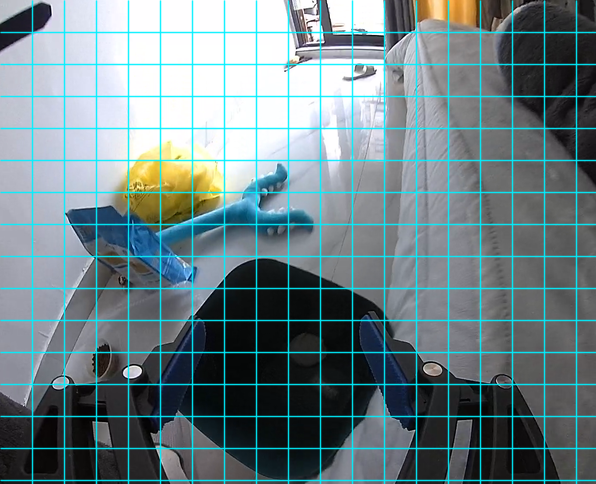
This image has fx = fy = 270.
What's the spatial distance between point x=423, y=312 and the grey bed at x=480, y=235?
Approximately 0.066 m.
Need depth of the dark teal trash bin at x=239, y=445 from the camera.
Approximately 0.226 m.
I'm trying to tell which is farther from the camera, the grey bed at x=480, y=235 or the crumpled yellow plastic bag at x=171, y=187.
The crumpled yellow plastic bag.
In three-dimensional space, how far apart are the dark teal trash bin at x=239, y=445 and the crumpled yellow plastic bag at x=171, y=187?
Approximately 0.723 m.
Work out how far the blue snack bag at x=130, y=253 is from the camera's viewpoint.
Approximately 0.467 m.
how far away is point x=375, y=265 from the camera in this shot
Approximately 0.619 m.
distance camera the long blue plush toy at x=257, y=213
Approximately 0.726 m.
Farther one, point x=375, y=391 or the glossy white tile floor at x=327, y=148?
The glossy white tile floor at x=327, y=148.
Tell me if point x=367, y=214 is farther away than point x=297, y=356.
Yep.
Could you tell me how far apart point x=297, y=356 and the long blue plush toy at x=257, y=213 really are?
Approximately 0.397 m.
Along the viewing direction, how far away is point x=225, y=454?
Approximately 0.411 m.
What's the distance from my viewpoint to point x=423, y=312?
Approximately 0.170 m.
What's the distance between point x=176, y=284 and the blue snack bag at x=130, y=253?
Approximately 0.170 m.
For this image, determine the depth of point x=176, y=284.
Approximately 0.610 m.
